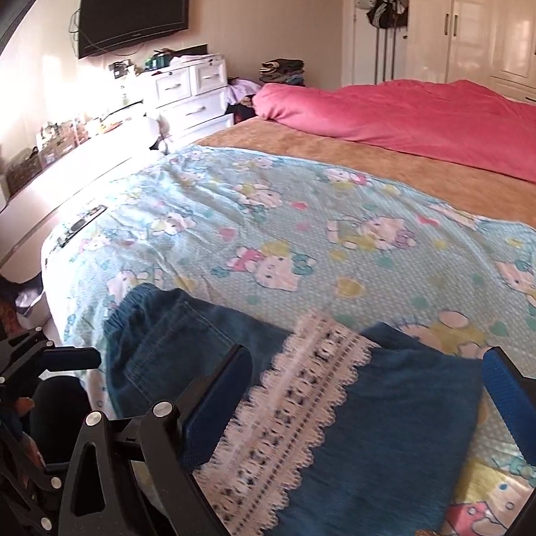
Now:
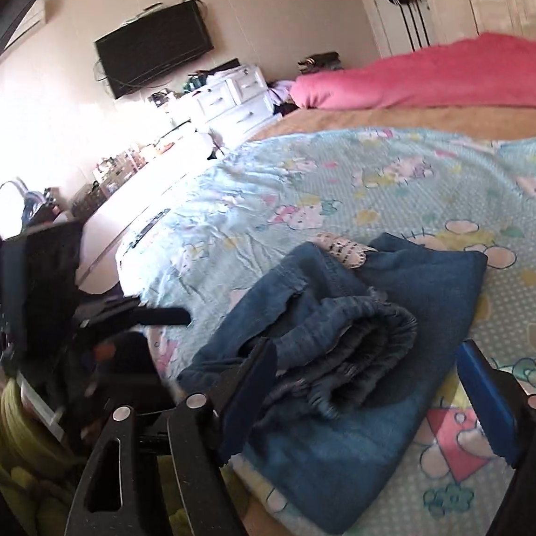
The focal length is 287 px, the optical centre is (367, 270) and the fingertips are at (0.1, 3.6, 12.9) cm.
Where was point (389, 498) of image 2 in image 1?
out of view
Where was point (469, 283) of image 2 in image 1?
[473, 391]
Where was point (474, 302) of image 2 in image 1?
[476, 408]
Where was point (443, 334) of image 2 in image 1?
[452, 440]
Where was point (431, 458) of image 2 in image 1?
out of view
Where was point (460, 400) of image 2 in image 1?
[471, 497]
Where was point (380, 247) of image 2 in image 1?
[380, 341]
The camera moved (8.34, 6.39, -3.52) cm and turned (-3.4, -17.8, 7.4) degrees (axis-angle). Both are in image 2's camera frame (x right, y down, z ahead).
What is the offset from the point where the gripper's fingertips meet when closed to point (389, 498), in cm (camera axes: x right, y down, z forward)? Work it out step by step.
Same point in image 1: out of view, so can't triangulate
Depth: about 13.2 cm
Right of the camera: about 1.4 cm
Down from the camera: about 13.8 cm
Offset = (right, down, depth) - fingertips = (1.4, 13.8, 13.2) - (0.1, 3.6, 12.9) = (1.3, 10.2, 0.3) cm
If I closed now, would that point be between the fingertips? no
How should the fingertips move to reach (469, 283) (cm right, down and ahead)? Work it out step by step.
Same point in image 1: (473, 391)
Lens distortion: too large to triangulate
Depth: about 21.9 cm
Right of the camera: about 8.2 cm
Down from the camera: about 1.1 cm
Offset = (right, down, depth) - fingertips = (8.2, 1.1, 21.9) - (0.1, 3.6, 12.9) = (8.1, -2.5, 9.0) cm
If I closed now, would that point be between the fingertips? no
